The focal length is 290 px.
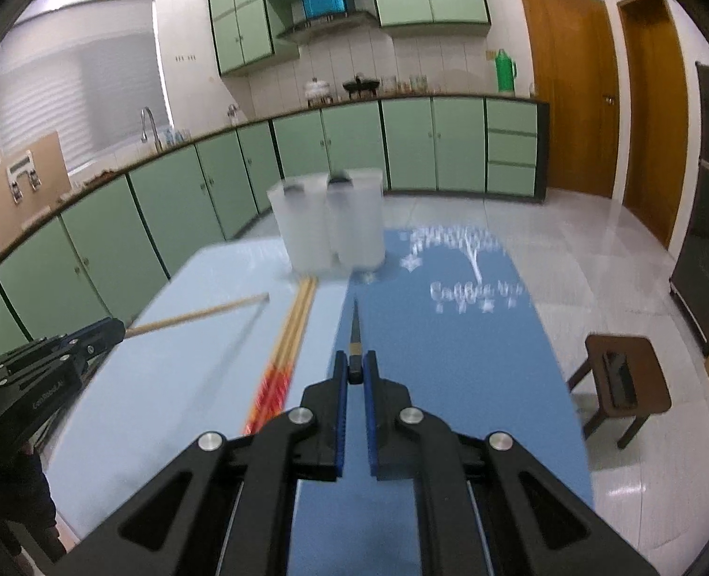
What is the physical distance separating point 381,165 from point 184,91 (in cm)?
181.5

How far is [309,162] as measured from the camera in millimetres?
2203

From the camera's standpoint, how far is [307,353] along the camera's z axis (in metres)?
0.29

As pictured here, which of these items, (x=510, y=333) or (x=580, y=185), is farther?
(x=580, y=185)

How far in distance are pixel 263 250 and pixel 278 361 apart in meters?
0.28

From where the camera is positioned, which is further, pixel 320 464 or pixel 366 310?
pixel 366 310

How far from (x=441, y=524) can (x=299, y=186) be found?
359 mm

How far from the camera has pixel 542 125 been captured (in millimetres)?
1419

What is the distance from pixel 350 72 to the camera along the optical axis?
6.801 ft

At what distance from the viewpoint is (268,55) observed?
1.76 metres

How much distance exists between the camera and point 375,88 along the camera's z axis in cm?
190.4

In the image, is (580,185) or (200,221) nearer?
(200,221)

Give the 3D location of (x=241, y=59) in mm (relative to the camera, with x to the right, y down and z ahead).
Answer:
(-997, -2023, 1821)

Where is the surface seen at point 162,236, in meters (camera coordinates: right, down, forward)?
(-1.074, -0.287, 1.342)

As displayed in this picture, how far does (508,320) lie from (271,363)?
0.25 metres

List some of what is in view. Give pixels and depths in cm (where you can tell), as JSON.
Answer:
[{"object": "wooden chopstick", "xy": [198, 315]}, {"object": "dark blue mat", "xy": [448, 349], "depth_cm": 26.8}, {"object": "brown stool", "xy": [620, 380]}, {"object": "black chopstick", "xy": [355, 333]}]

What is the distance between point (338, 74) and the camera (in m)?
2.11

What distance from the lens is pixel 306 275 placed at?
0.41 m
